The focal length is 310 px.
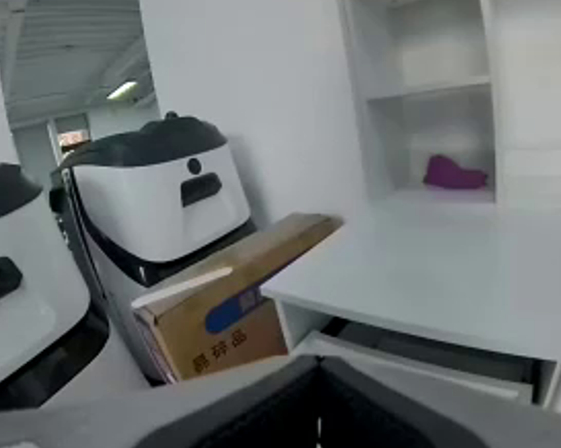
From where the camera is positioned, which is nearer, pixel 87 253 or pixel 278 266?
pixel 278 266

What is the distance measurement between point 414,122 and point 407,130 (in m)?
0.028

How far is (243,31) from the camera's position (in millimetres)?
1044

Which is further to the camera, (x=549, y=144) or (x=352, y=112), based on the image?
(x=352, y=112)

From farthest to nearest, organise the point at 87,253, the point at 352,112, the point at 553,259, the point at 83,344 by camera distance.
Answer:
the point at 87,253
the point at 352,112
the point at 83,344
the point at 553,259

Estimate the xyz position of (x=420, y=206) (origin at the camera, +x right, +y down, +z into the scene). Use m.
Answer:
(0.293, -0.035, 0.610)

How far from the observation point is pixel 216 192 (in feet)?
3.429

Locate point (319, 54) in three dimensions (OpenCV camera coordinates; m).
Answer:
(0.111, -0.523, 0.873)

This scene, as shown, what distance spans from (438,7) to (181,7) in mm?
1155

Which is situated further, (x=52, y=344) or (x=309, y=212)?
(x=309, y=212)

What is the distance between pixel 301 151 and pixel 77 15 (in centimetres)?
319.2

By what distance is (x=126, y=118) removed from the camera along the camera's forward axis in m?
5.733

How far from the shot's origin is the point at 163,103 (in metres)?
1.616

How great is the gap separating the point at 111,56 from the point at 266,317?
4.881m

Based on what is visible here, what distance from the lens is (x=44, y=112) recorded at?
489.8 cm

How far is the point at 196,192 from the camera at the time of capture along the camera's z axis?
97.5cm

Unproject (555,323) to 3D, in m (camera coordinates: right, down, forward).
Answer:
(0.275, 0.108, 0.239)

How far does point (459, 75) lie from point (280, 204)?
2.637 feet

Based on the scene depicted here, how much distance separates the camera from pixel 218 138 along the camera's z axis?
108.3cm

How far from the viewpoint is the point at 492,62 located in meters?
0.415

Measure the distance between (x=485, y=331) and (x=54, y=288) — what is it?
813 millimetres

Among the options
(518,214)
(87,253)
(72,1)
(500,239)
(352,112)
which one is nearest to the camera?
(500,239)

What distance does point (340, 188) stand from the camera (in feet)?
3.339
